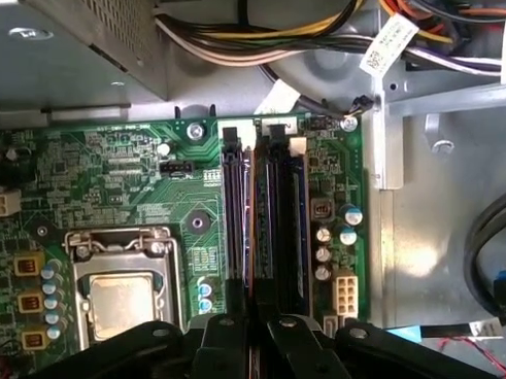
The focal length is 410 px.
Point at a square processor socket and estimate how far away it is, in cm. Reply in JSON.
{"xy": [121, 296], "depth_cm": 19.3}
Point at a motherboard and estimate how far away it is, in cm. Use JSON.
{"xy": [38, 242], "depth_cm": 19.5}
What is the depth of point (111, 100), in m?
0.178
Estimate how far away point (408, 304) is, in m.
0.218
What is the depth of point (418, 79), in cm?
19.5
